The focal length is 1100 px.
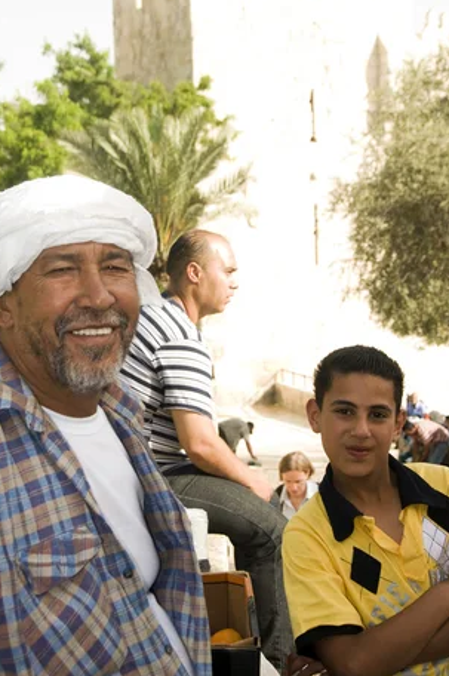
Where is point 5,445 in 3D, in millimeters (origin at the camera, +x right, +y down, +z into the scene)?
(-344, 168, 1717)

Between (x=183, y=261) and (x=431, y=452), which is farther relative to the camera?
(x=431, y=452)

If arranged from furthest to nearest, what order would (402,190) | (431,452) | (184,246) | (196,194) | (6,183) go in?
(6,183) > (196,194) > (402,190) > (431,452) > (184,246)

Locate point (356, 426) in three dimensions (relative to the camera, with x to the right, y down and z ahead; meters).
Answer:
(0.27, 0.18, 2.21)

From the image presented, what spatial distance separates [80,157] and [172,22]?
9.90 m

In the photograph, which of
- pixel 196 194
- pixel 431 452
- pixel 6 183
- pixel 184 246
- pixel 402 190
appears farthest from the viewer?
pixel 6 183

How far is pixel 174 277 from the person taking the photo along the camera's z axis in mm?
3514

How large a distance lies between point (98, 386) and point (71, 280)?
191 millimetres

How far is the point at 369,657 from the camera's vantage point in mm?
1975

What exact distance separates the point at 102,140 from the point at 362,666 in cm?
1913

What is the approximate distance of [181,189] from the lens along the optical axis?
20.5m

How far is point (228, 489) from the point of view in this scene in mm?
3310

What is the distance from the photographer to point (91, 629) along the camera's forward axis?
5.58ft

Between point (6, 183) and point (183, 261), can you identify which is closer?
point (183, 261)

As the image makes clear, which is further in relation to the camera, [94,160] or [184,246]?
[94,160]

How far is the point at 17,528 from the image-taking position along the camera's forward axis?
1.66 meters

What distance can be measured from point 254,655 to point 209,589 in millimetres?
432

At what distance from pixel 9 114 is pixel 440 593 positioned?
27560mm

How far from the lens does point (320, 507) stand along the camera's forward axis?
2233 mm

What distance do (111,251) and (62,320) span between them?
17 centimetres

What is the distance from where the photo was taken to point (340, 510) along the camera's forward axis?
85.1 inches

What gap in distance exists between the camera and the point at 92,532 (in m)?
1.75

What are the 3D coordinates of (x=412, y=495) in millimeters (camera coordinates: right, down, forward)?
(373, 313, 2179)
